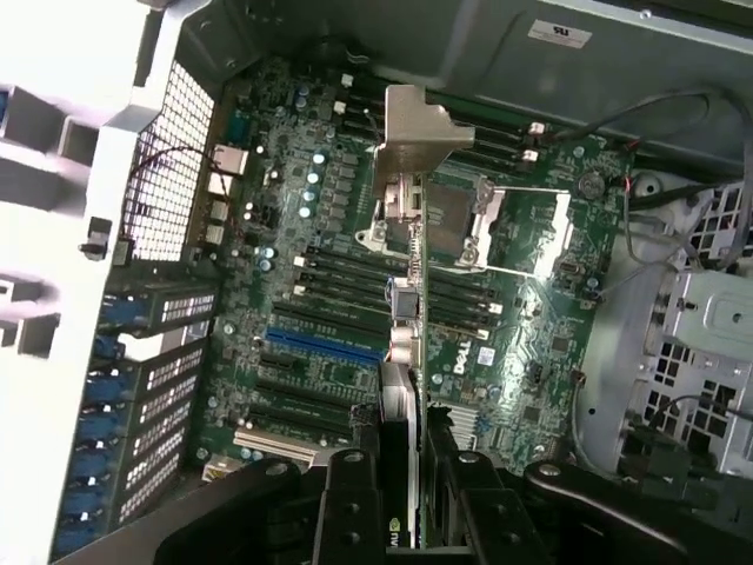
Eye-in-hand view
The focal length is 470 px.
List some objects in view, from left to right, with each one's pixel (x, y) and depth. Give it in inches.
- green motherboard: [301, 332]; 14.0 in
- black cable: [582, 458]; 14.2 in
- black cable: [633, 145]; 13.6 in
- black cable: [651, 201]; 14.4 in

